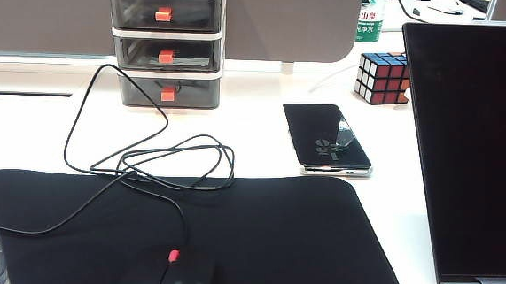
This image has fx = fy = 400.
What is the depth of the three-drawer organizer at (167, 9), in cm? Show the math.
Actual size ≈ 13.2 cm
Edges: (113, 36), (223, 39)
Apparent size = √((223 - 113)² + (39 - 36)²) = 110 px
Distance = focal length × actual size / apparent size = 400 × 13.2 / 110 = 48.0 cm
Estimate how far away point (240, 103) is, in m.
0.559
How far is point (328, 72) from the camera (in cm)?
68.3
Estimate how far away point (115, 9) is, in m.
0.471
